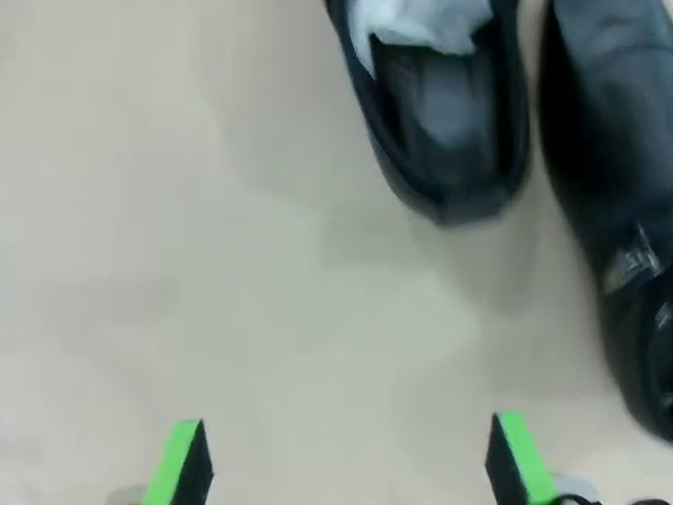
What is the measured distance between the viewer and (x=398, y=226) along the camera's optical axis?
0.977ft

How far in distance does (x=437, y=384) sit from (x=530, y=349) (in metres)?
0.063

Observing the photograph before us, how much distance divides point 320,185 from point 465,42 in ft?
0.418

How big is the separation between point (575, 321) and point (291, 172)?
0.193m

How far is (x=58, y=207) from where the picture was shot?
0.322m

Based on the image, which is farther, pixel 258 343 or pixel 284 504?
pixel 284 504

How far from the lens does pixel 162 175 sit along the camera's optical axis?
30.7 cm

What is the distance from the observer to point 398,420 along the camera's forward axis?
33.2cm

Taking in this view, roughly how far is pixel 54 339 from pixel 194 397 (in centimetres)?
11.9

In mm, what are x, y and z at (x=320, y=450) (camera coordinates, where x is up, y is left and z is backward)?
(-137, 11, -347)

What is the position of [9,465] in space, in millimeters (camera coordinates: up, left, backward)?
(-199, 313, -404)

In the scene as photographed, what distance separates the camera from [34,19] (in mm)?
289

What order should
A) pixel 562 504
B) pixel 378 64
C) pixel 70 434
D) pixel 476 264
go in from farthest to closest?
pixel 70 434
pixel 476 264
pixel 378 64
pixel 562 504

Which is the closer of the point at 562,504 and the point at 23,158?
the point at 562,504

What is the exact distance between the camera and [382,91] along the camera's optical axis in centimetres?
19.9

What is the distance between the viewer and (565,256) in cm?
28.9

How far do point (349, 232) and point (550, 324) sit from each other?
13.5 centimetres

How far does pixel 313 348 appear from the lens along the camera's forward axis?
32.5 cm

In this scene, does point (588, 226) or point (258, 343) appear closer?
point (588, 226)

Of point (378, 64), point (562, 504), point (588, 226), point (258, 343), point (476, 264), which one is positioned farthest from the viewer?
point (258, 343)

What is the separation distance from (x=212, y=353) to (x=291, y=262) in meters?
0.086

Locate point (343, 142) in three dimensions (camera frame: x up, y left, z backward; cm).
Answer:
(6.1, -0.4, -28.9)

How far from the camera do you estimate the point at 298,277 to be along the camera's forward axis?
31.4 centimetres
